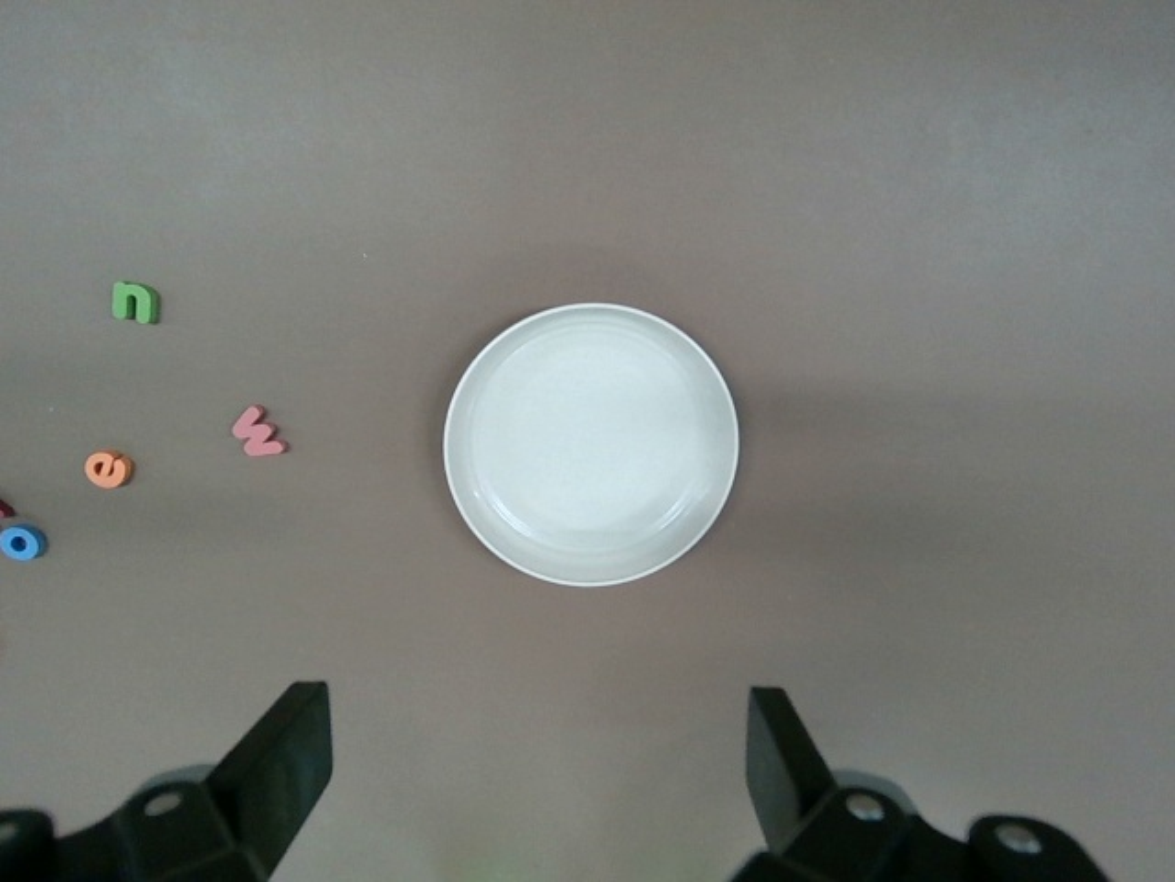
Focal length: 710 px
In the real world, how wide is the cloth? Cloth not visible.
